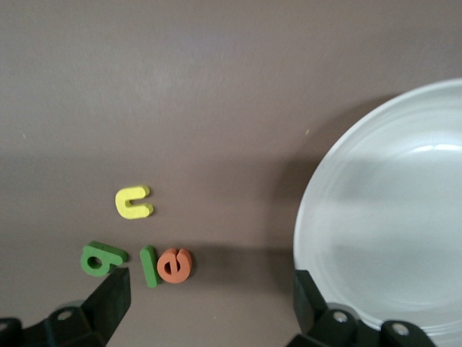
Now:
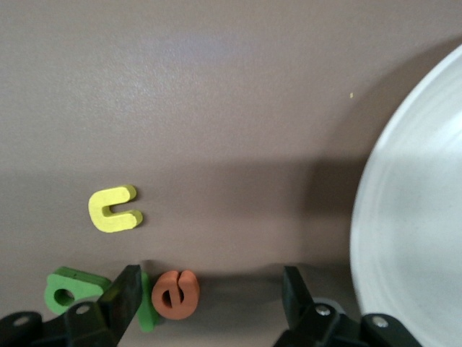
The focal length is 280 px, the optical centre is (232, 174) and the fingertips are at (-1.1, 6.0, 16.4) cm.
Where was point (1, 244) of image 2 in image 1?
[50, 222]
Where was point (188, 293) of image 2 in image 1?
[183, 264]
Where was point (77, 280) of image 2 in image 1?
[104, 251]
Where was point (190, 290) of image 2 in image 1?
[184, 262]
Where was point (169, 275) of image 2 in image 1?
[170, 251]
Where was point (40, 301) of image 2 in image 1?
[77, 264]
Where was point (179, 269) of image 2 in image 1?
[177, 246]
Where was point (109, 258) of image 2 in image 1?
[127, 236]
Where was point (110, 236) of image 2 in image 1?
[129, 222]
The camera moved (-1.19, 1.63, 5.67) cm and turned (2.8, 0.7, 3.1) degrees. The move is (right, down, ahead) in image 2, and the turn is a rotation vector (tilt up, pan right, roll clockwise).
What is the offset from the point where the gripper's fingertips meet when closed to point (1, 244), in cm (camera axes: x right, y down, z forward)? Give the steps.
In image 1: (50, 222)
Lens distortion: small
Corrected for the turn = (50, 222) rotated by (-2.8, -0.7, -3.1) degrees = (46, 247)
Shift in x = 46 - 1 = 45 px
Pixels from centre = 46 - 232 = -186 px
Depth = (focal length * move right - pixels from centre * move ahead) / shift = (280 * (-1.19) - (-186) * 5.67) / 45 = (-333.2 - (-1054.62)) / 45 = 721.42 / 45 = 16.0 cm
Right of the camera: about -13.4 cm
Down from the camera: about 4.0 cm
Offset = (right, down, depth) - fingertips = (-13.4, 4.0, 16.0) - (-1.1, 6.0, 16.4) = (-12.3, -2.0, -0.4) cm
If I closed now, would that point be between the fingertips? no
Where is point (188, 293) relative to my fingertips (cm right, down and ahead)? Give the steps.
In image 1: (183, 264)
Lens distortion: small
Corrected for the turn = (183, 264) rotated by (-2.8, -0.7, -3.1) degrees = (184, 282)
Shift in y = 282 - 293 = -11 px
Pixels from centre = 282 - 174 = 108 px
Depth = (focal length * move down - pixels from centre * move ahead) / shift = (280 * 1.63 - 108 * 5.67) / (-11) = (456.4 - 612.36) / (-11) = -155.96 / (-11) = 14.2 cm
Right of the camera = (x - centre x) * depth / focal length = (188 - 232) * 14.2 / 280 = -2.2 cm
Down from the camera = (y - centre y) * depth / focal length = (293 - 174) * 14.2 / 280 = 6.0 cm
Offset = (right, down, depth) - fingertips = (-2.2, 6.0, 14.2) - (-1.1, 6.0, 16.4) = (-1.1, 0.0, -2.2) cm
If I closed now, would that point be between the fingertips? yes
